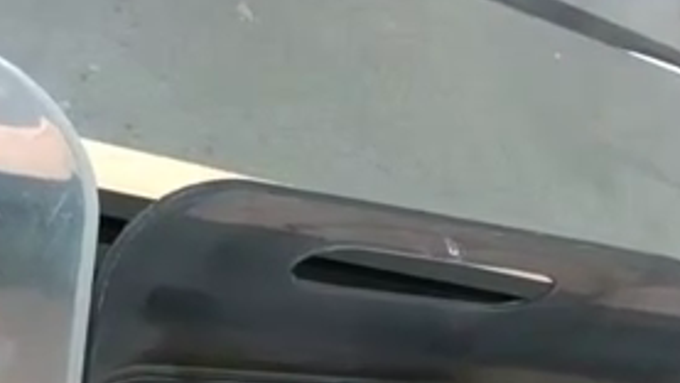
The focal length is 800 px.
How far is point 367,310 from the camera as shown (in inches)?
6.62

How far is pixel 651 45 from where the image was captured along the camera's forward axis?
1.862m

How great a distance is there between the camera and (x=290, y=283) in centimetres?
15.2

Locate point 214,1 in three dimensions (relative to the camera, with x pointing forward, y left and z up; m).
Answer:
(1.348, 0.206, 0.309)

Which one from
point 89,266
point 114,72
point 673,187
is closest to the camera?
point 89,266

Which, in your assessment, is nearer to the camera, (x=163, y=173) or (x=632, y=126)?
(x=163, y=173)

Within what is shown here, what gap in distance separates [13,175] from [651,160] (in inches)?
68.47

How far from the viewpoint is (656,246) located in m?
1.592

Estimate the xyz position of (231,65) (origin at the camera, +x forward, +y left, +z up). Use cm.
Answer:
(130.8, 17.3, 20.0)

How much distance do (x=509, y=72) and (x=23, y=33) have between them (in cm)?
90.3

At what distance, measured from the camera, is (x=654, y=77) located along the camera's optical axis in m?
1.820

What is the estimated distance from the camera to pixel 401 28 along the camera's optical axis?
1519 mm

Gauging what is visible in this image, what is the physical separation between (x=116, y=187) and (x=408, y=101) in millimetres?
1283

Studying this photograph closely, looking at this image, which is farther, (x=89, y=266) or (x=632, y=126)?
(x=632, y=126)

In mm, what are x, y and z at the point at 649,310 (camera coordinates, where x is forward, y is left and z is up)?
(170, -67, -26)

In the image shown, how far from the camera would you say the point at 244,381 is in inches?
7.20

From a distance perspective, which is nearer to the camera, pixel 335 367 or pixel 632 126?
pixel 335 367

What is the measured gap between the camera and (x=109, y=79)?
1196 millimetres

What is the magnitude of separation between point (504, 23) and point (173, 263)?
5.264ft

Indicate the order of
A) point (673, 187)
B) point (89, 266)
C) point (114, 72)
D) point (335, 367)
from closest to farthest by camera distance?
point (89, 266) < point (335, 367) < point (114, 72) < point (673, 187)

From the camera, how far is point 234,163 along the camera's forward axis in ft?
4.048

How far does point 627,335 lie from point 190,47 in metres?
1.174

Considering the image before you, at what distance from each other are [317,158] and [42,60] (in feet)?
1.431
